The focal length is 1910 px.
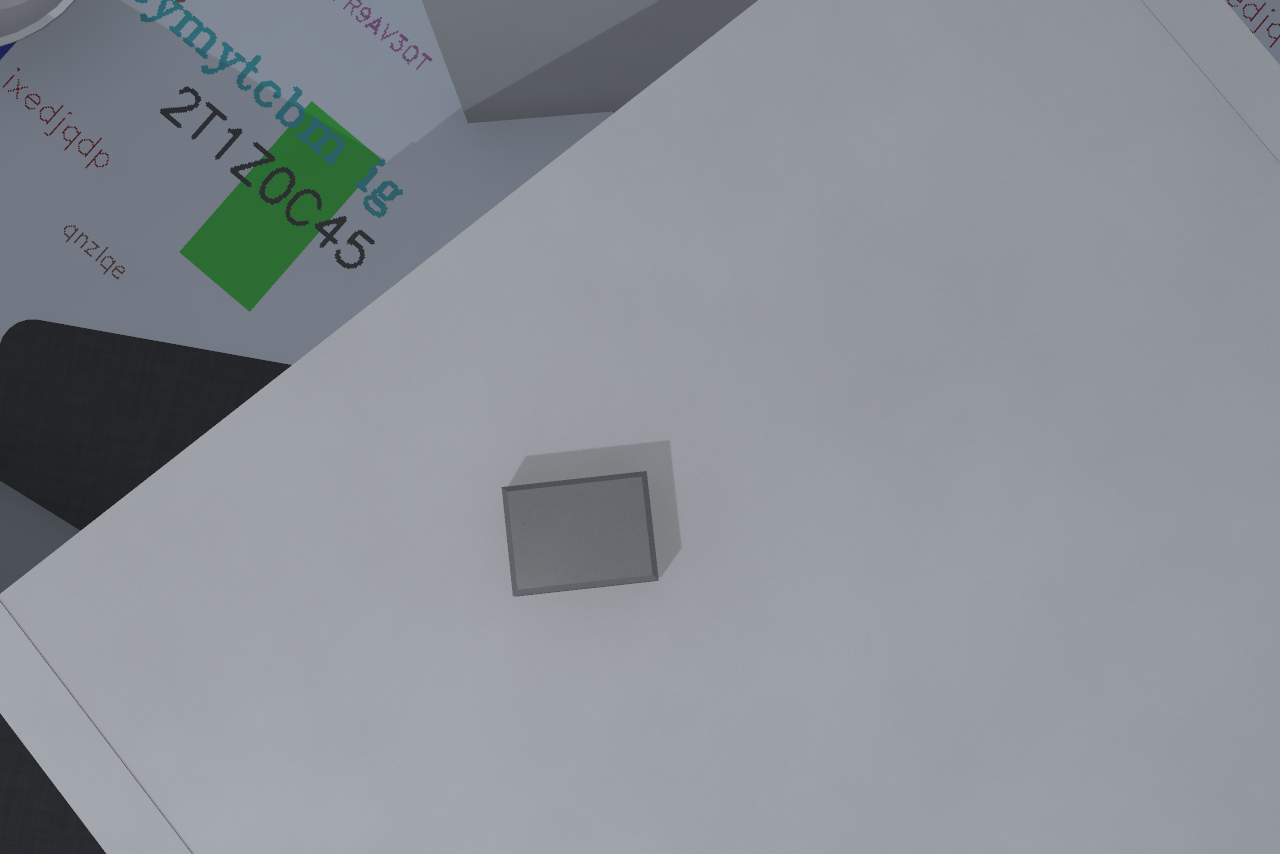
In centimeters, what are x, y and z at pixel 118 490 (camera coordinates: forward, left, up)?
(71.4, 19.5, -2.4)

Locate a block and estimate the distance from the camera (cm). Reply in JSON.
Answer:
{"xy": [580, 533], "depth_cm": 43.8}

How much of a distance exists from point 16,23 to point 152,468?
17.6 cm

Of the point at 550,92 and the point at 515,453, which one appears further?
the point at 550,92

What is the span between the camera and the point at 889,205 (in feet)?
1.503

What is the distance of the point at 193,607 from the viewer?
0.450 meters

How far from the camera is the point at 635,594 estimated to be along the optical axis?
0.449 meters

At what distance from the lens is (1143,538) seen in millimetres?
450

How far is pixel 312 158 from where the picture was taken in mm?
727

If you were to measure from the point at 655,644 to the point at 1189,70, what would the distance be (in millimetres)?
189

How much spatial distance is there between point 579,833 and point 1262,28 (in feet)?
1.491

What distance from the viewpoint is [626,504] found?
439 millimetres

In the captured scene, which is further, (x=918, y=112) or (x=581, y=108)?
(x=581, y=108)

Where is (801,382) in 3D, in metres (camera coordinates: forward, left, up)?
(0.454, -0.038, 0.011)

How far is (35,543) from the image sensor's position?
0.616 m

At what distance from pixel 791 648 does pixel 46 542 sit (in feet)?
0.974

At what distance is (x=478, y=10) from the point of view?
1.952 ft

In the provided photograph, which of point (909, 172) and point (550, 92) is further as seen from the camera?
point (550, 92)
